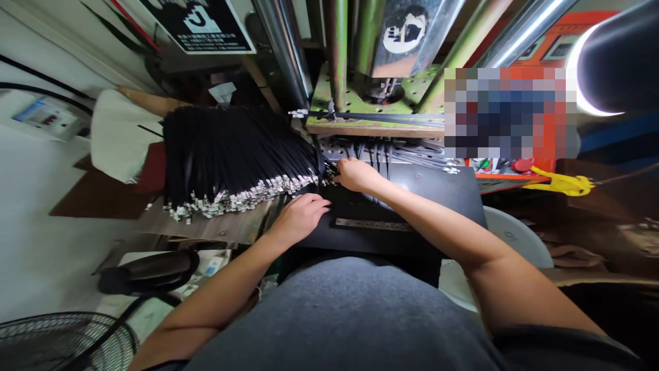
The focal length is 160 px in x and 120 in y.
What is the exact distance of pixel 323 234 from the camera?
1.056ft

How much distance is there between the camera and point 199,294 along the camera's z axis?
22.9 cm

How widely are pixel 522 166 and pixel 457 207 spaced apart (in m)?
0.260

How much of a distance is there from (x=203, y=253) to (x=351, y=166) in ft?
3.076

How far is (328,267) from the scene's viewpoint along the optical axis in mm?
249

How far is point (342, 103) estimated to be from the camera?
279 millimetres

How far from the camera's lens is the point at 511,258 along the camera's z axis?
19.3cm

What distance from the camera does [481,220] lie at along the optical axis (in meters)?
0.332

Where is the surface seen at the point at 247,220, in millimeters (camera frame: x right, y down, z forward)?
(-184, 103, 333)

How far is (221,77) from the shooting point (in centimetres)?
83.5

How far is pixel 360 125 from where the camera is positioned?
0.284 metres

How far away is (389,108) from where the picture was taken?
299 millimetres

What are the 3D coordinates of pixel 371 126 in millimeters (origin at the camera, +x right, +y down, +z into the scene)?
(61, -133, 281)

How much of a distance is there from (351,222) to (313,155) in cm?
21.2

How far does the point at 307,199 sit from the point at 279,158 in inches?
5.13

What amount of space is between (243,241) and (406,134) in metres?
0.411

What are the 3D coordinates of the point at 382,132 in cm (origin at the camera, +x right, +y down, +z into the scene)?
(8.4, -12.3, 29.2)

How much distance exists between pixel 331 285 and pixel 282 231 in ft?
0.394
